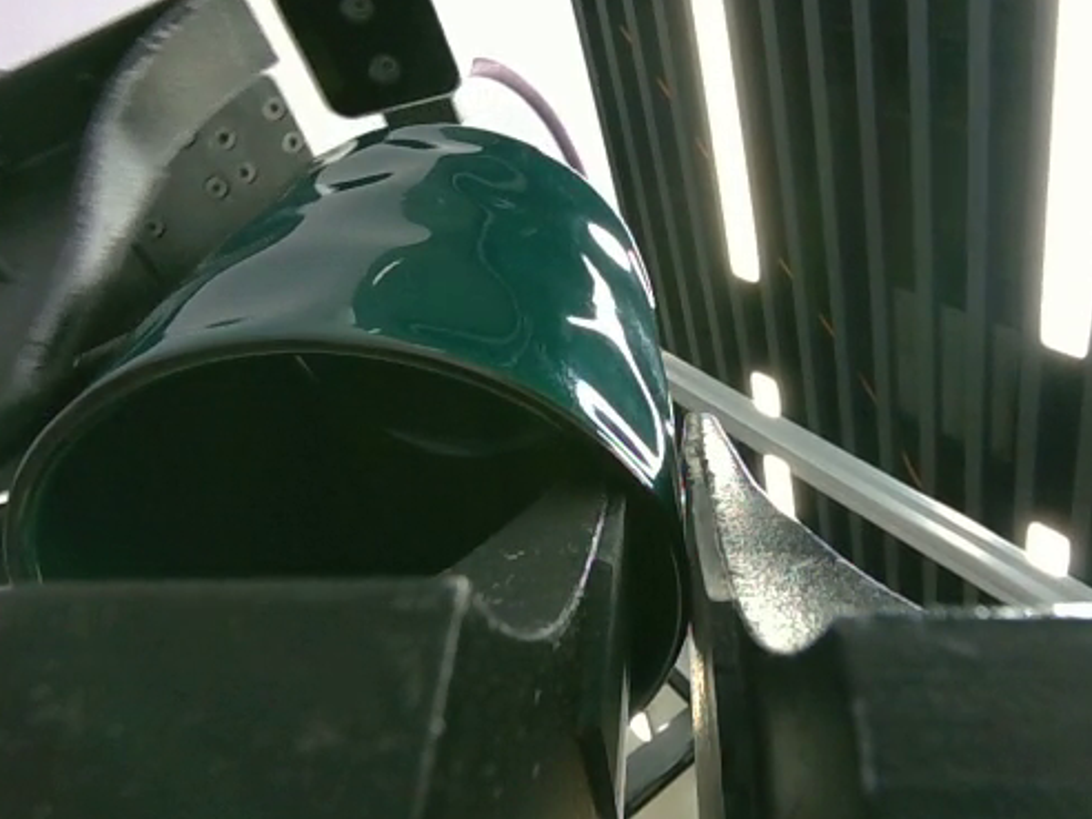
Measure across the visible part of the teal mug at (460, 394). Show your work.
Real size ≈ 7.1 cm
Opposite edges: (132, 335), (671, 433)
Size in the image = sqrt((671 - 132)^2 + (433 - 335)^2) = 548 px
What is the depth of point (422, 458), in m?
0.178
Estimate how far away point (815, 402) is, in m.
2.857
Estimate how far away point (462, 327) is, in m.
0.107
